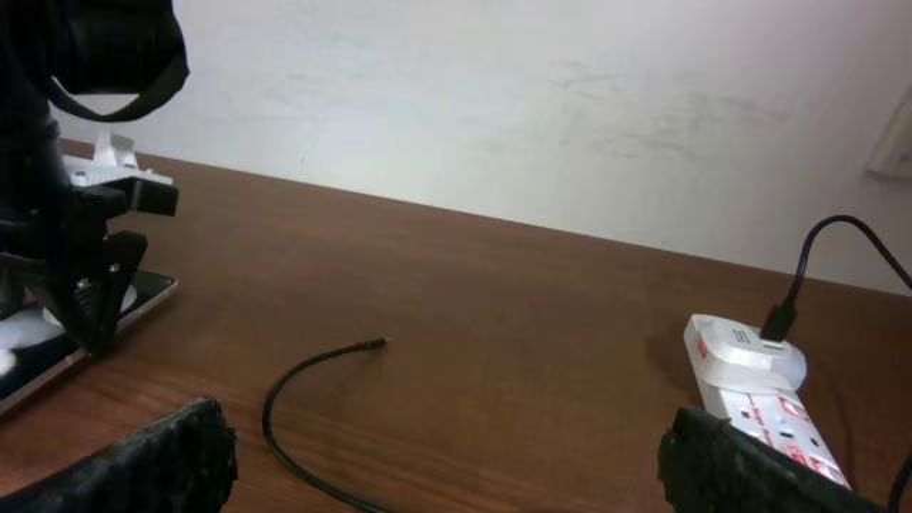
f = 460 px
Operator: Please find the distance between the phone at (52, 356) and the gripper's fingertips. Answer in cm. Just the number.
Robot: 32.5
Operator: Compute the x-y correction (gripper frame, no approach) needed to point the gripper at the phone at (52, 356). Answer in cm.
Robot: 25.7 left / 11.0 down
